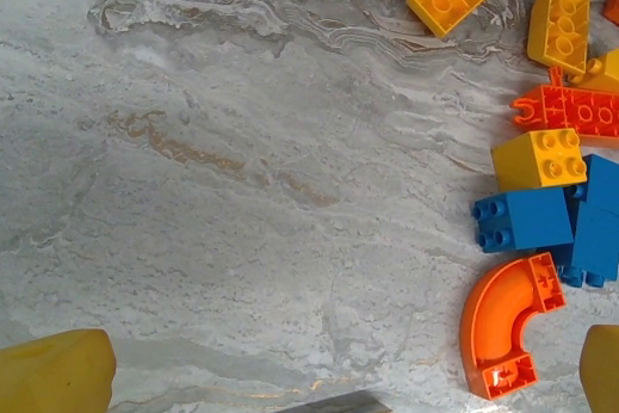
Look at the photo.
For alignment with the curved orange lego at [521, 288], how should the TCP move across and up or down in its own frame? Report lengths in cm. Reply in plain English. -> The sideways and vertical offset from the gripper's axis to the curved orange lego at [521, 288] is 10.1 cm to the right and 9.8 cm down.
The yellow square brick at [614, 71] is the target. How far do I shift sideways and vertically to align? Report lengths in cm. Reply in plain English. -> Needs 17.2 cm to the right and 0.6 cm up to point at the yellow square brick at [614, 71].
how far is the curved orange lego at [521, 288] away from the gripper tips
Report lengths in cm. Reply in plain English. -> Roughly 20.1 cm.
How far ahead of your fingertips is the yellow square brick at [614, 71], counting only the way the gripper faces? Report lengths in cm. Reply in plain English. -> Estimated 22.9 cm.
